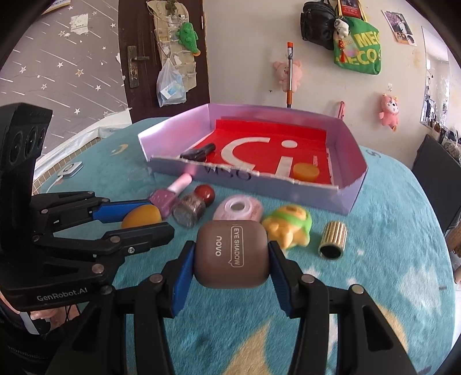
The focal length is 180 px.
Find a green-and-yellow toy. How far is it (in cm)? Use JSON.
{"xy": [287, 226], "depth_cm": 13.8}
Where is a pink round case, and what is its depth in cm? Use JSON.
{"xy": [238, 207], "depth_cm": 16.9}
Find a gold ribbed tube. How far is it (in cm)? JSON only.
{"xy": [334, 239], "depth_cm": 13.2}
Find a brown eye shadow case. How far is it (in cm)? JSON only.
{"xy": [231, 253], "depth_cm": 10.6}
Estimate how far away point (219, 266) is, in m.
0.10
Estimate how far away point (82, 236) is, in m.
0.17
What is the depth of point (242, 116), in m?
0.37
